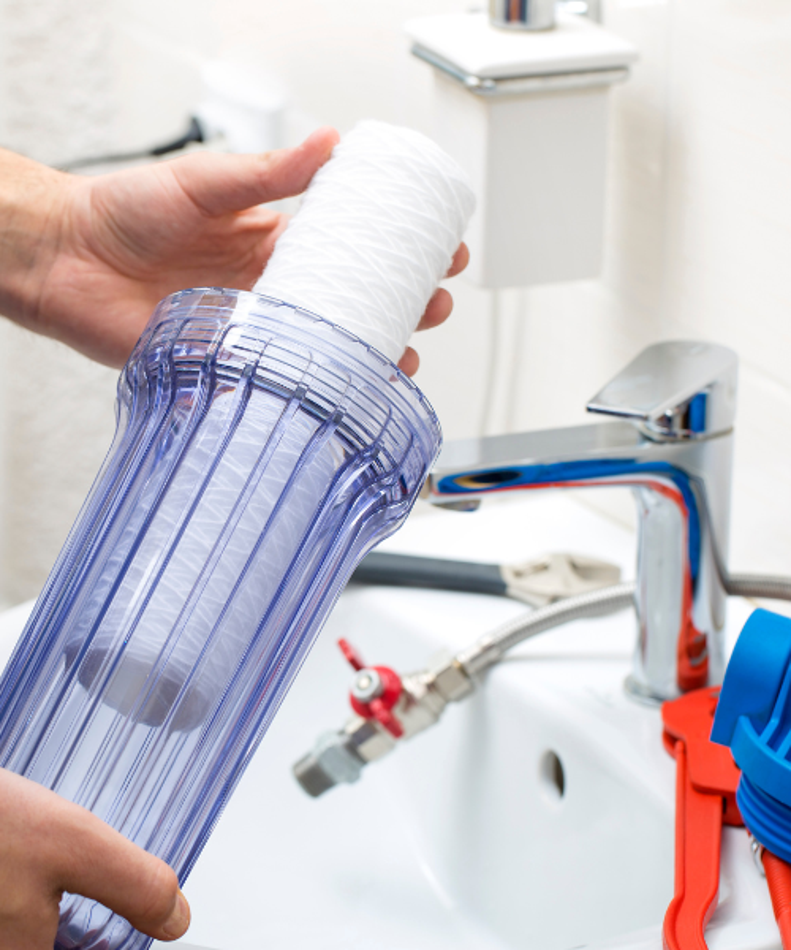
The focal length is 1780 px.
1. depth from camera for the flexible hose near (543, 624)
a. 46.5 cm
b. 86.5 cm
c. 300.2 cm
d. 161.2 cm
b.
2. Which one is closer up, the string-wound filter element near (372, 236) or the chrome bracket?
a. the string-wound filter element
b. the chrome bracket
a.
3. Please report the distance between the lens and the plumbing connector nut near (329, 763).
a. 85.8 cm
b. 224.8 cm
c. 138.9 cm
a.
